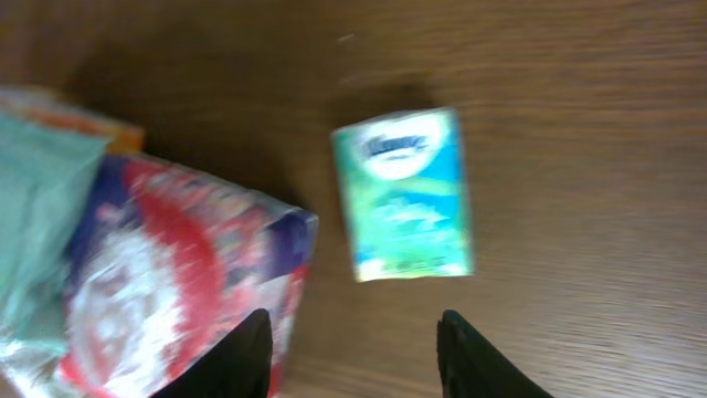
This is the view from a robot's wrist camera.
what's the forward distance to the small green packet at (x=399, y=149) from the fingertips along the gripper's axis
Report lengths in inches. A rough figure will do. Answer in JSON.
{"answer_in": 3}

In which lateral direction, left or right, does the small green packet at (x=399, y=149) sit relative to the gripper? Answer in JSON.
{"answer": "right"}

